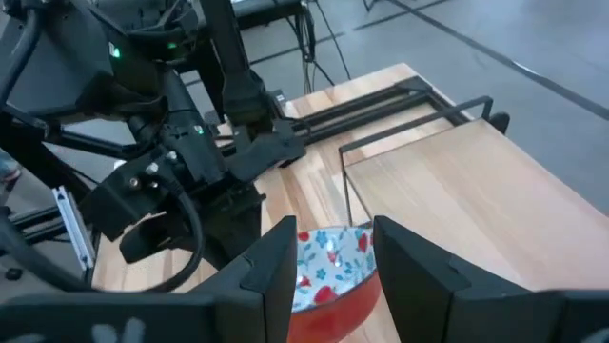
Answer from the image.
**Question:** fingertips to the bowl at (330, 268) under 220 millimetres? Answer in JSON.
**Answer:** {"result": true}

